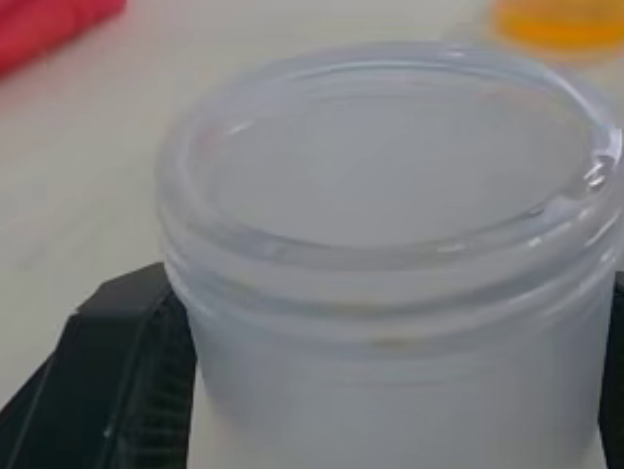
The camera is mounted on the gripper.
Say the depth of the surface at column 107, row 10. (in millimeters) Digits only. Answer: 580
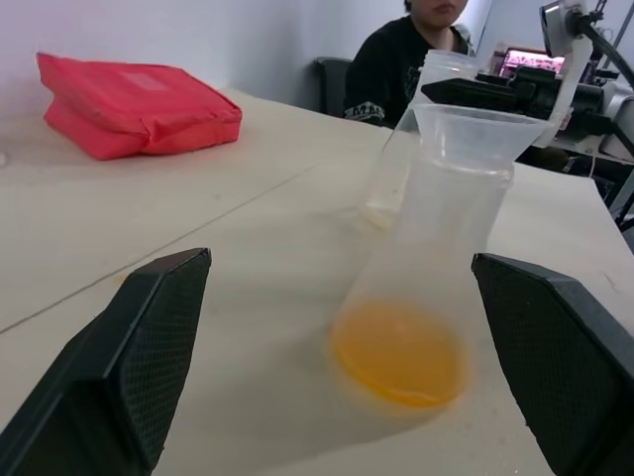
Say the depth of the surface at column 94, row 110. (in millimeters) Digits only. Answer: 449
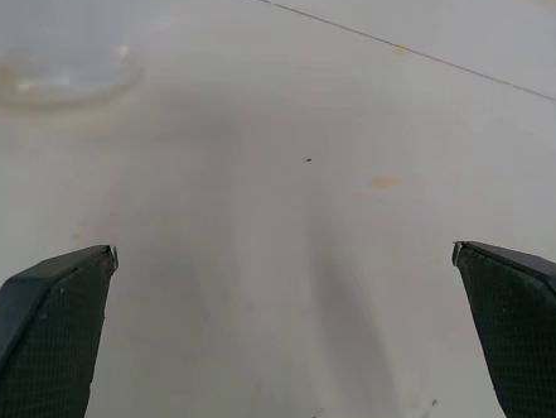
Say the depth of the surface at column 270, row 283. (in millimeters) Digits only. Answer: 182
